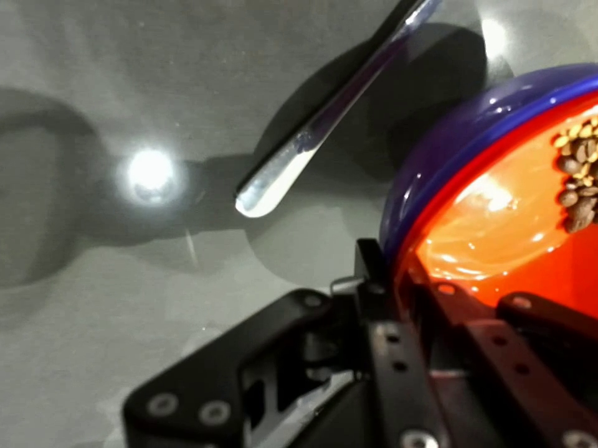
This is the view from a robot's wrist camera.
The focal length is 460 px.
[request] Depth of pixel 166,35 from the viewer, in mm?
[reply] 144
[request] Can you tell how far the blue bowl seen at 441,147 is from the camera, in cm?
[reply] 13.2
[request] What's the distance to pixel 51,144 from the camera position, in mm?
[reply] 154
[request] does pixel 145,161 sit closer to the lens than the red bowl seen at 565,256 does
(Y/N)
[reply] Y
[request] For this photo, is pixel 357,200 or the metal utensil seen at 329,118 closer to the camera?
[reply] metal utensil seen at 329,118
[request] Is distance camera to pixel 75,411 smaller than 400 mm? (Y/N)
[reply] Y
